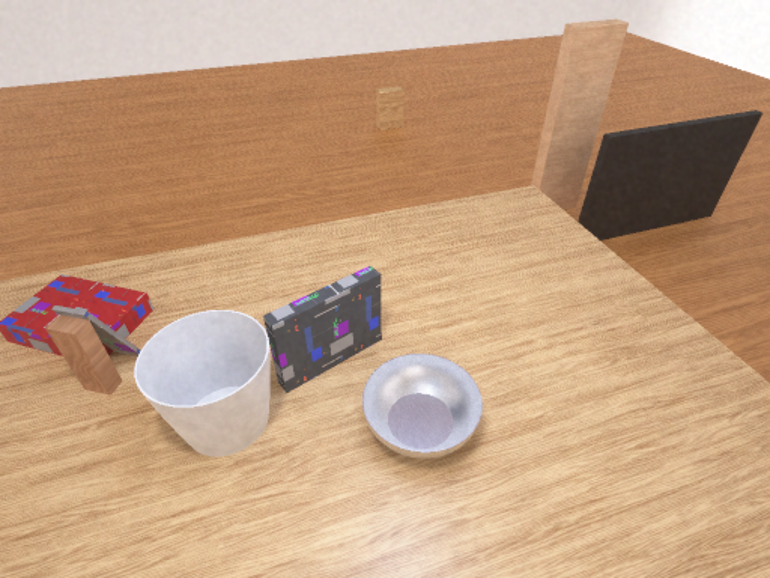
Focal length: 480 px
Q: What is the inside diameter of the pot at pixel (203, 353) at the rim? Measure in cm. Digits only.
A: 16.9
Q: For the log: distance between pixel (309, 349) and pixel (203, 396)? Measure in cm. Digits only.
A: 18.7
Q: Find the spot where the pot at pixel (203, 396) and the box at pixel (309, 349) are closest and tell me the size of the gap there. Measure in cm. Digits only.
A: 1.0
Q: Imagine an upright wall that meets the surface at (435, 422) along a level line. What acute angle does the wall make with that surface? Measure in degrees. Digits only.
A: 90
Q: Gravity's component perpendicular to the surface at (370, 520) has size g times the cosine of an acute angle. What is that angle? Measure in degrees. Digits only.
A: 0
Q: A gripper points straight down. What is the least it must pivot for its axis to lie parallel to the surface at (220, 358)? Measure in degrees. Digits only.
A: 10
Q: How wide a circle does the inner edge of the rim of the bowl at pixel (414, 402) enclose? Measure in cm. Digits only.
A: 17.1
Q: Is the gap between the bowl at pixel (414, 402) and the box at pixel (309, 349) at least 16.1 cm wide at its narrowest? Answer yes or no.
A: no
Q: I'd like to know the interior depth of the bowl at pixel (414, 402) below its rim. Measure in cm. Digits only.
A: 5.3
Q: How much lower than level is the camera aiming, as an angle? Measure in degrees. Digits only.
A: 40
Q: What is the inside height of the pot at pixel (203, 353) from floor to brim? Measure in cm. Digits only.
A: 14.7
